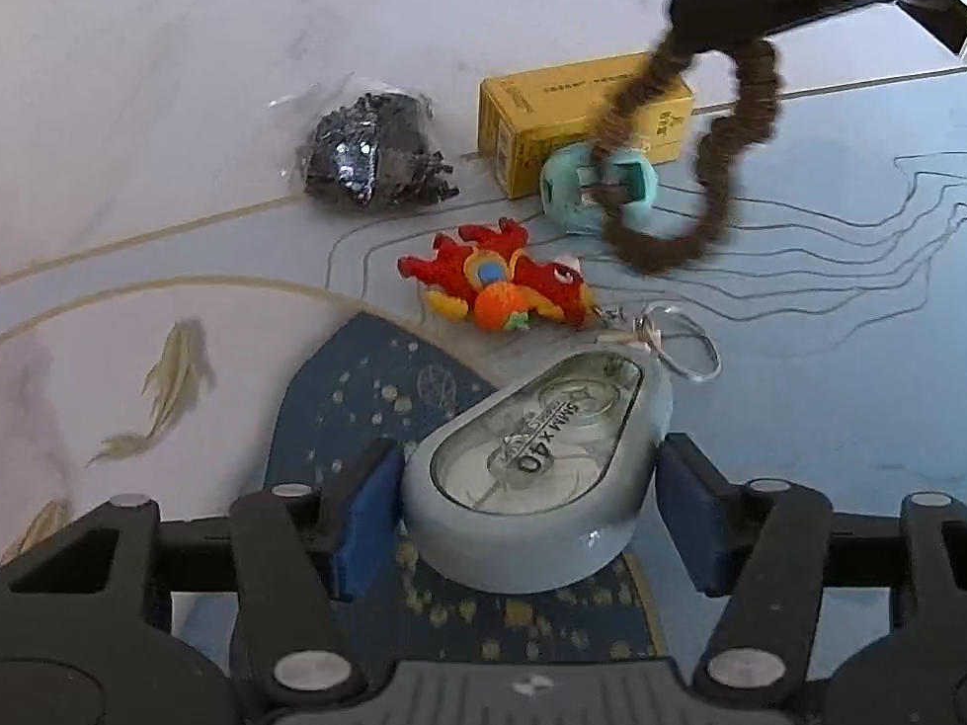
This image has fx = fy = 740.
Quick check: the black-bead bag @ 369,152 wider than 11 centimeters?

no

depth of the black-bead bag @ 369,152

Roughly 23.2 centimeters from the viewpoint.

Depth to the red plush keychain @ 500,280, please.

Roughly 21.3 centimeters.

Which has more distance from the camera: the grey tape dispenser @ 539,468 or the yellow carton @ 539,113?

The yellow carton is deeper.

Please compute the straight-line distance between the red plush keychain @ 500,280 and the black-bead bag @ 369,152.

Roughly 6.2 centimeters.

